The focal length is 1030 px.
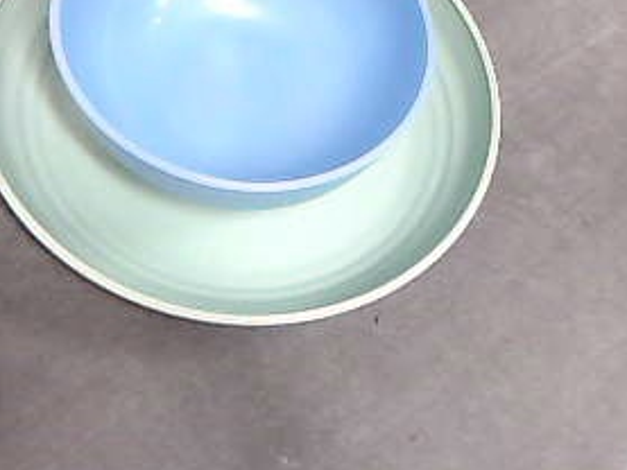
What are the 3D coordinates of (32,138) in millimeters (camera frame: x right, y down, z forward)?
(-104, -36, 387)

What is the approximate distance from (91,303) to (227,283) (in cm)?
4.7

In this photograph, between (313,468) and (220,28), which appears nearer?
(313,468)

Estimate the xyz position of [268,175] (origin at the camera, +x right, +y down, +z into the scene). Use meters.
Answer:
(-0.018, -0.023, 0.399)

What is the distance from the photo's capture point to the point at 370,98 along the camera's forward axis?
0.40 metres

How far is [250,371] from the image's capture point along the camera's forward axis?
1.216ft

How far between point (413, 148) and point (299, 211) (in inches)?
2.14

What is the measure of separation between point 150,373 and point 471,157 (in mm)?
148

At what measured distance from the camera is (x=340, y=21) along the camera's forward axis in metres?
0.42

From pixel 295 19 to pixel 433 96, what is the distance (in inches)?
2.63

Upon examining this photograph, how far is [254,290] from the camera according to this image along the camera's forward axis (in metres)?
0.38

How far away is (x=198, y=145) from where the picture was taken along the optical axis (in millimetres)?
400

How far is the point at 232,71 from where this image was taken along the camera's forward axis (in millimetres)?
416

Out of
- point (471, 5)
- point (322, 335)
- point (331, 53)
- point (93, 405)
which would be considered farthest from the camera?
point (471, 5)

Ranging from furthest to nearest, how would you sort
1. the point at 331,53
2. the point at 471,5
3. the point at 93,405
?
the point at 471,5
the point at 331,53
the point at 93,405

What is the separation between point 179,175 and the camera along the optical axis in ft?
1.13

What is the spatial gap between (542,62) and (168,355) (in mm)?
210

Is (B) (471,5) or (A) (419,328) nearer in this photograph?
(A) (419,328)

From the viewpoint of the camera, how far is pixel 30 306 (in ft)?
1.21

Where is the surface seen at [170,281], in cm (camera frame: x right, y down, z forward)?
(-5.0, 1.6, 37.0)

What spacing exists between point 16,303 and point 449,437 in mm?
158

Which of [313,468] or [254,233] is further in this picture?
[254,233]

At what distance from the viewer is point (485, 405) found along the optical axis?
1.243 ft
